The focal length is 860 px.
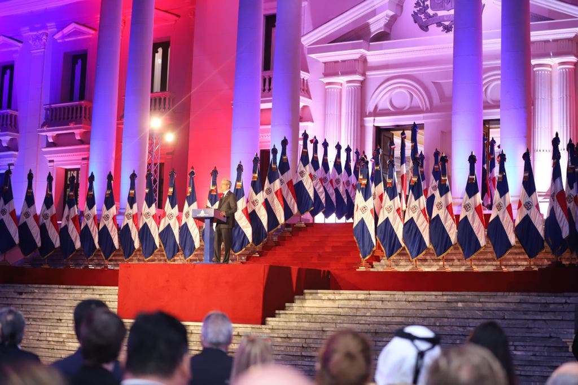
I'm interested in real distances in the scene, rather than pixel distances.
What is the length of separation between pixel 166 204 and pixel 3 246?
5166 millimetres

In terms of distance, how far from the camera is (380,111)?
1077 inches

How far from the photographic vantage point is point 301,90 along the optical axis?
27.6 m

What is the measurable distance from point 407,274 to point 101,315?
496 inches

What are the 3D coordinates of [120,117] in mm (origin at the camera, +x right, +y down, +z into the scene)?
(-6050, -2696, 30797)

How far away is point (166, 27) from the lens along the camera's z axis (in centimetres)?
3120

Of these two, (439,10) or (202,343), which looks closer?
(202,343)

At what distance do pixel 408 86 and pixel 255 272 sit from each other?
44.4ft

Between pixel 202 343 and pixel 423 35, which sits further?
pixel 423 35

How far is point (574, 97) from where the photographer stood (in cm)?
2362

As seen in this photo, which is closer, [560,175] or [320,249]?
[560,175]

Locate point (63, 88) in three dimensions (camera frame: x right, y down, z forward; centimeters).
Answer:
(-854, -395, 3247)

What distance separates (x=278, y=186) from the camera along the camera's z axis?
2145cm

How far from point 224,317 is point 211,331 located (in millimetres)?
172

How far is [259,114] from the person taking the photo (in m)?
25.2

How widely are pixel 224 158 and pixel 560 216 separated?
47.1ft

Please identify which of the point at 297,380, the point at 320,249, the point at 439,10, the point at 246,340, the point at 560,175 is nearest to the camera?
the point at 297,380

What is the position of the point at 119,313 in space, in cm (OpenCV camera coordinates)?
(-321, 230, 1628)

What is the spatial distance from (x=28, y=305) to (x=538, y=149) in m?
13.8

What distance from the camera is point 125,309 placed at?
53.0ft

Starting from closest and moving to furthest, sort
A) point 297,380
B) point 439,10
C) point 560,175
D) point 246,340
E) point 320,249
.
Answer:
point 297,380 → point 246,340 → point 560,175 → point 320,249 → point 439,10

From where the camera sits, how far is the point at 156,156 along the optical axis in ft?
99.1

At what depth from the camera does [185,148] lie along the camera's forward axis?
30.1 metres
